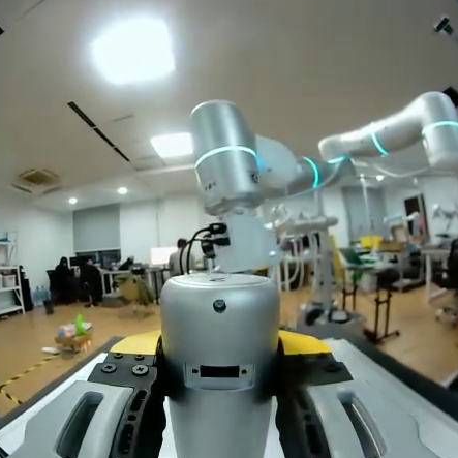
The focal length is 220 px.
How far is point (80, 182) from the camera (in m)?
3.555
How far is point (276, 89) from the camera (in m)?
1.913
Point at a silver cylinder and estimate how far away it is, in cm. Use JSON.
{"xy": [224, 141], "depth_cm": 30.1}
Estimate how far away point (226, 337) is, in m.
0.070
